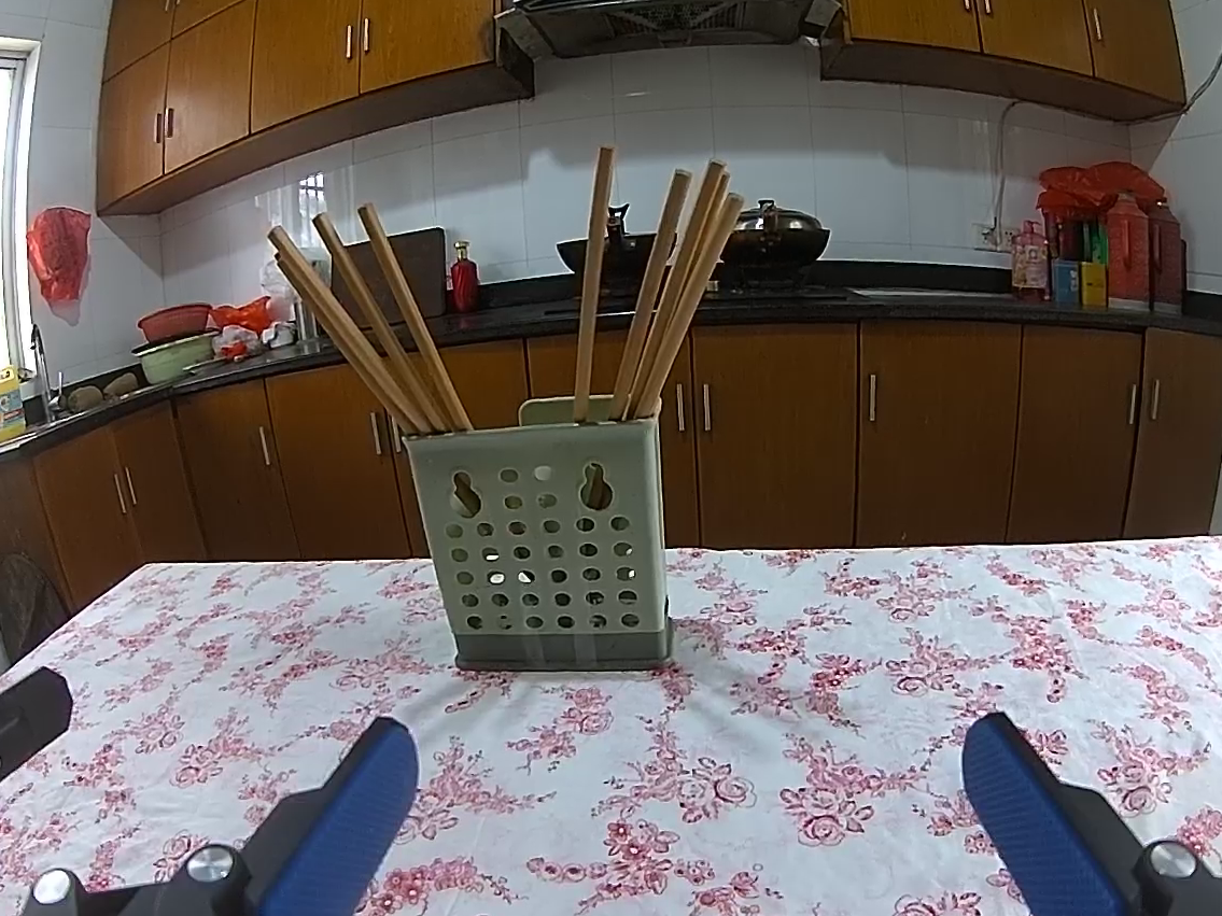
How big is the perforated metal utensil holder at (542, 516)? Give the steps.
Physical span ≈ 15.2 cm
Edges: (529, 402), (549, 668)
Apparent span = √((549 - 529)² + (668 - 402)²) = 267 px
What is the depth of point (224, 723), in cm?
30.7
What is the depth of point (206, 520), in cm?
159.0
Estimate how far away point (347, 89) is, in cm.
131.7
